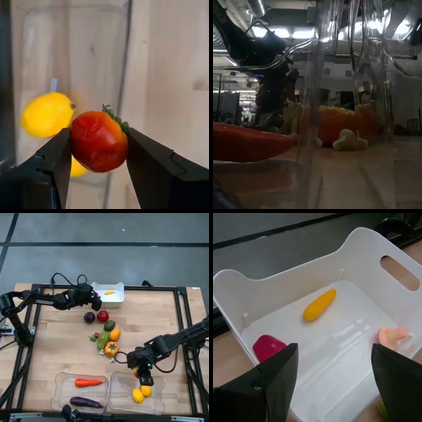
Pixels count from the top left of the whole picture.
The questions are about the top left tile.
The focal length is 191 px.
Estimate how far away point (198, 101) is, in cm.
19.8
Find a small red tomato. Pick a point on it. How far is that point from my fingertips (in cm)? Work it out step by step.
Where the fingertips would meet: pixel (99, 137), depth ≈ 10.9 cm
Small red tomato: pixel (98, 141), depth ≈ 9.0 cm
Forward = object depth − fingertip depth = 9.0 − 10.9 = -1.9 cm
Right of the fingertips ≈ -0.2 cm
Down from the fingertips ≈ -0.1 cm
Total distance = √(forward² + right² + down²) = √((-1.9)² + (-0.2)² + (-0.1)²) = 1.9 cm
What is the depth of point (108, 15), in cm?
21.9
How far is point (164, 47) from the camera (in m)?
0.202
